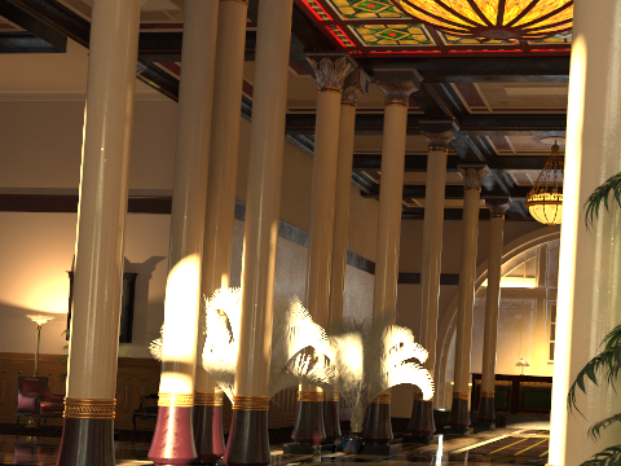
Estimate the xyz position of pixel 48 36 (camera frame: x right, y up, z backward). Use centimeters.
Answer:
(-385, 285, -1761)

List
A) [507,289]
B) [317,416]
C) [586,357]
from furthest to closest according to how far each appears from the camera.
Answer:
[507,289] → [317,416] → [586,357]

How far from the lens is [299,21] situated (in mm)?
16237

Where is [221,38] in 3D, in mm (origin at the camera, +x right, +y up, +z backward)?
(-986, 2163, -13146)

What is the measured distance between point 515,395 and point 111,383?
72.8ft

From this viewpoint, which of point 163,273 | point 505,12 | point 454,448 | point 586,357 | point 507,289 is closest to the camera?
point 586,357

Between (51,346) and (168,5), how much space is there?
8.04m

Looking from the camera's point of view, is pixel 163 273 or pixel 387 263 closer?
pixel 387 263

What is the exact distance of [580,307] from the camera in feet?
11.3

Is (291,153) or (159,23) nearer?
(159,23)

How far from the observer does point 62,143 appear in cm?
2223

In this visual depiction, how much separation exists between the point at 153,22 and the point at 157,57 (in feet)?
2.92

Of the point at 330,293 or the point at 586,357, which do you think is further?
the point at 330,293

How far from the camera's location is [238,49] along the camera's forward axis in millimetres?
13162

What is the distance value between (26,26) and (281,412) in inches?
406

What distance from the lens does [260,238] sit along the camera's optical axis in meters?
11.8

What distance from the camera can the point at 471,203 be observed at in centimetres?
2450

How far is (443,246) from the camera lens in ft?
110

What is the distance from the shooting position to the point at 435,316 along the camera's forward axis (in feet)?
66.8

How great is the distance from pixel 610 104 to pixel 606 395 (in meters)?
0.90

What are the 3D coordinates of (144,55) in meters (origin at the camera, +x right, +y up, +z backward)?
(-2.50, 2.66, -17.86)

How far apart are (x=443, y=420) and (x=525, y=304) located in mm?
4883

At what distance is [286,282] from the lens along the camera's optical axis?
24.3 meters
